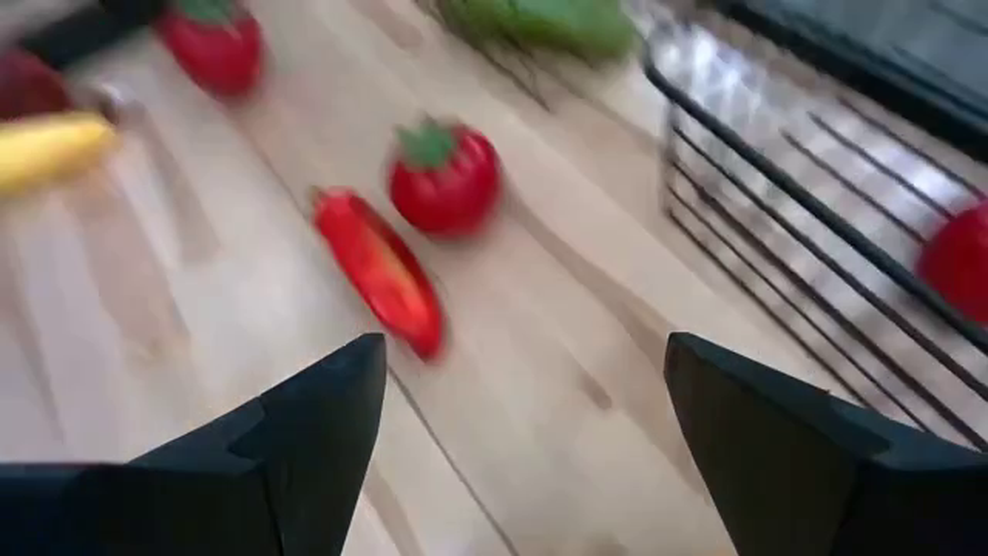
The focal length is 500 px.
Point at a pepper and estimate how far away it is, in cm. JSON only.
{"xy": [375, 260], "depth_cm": 28.6}
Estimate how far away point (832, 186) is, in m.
0.309
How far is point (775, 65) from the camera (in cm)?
36.1
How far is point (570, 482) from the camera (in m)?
0.250
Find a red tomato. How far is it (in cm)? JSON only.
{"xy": [33, 90], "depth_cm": 39.0}
